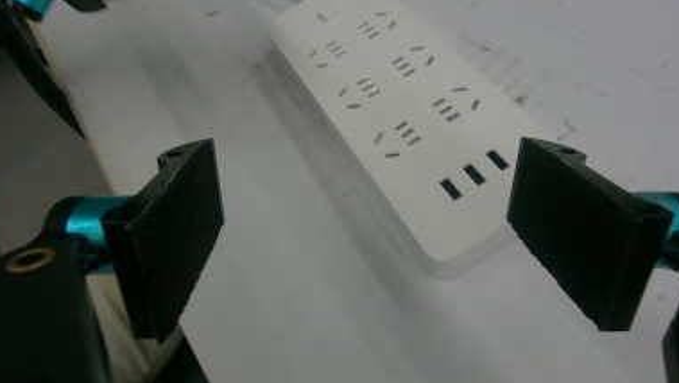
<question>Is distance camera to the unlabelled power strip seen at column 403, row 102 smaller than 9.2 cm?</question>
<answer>No.</answer>
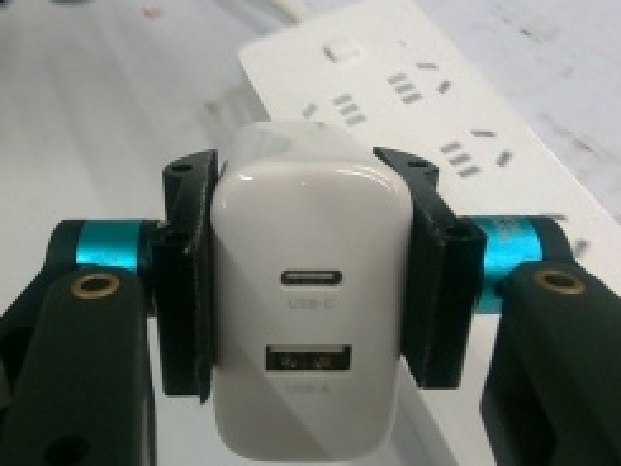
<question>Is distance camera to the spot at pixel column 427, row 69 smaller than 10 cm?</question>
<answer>No.</answer>
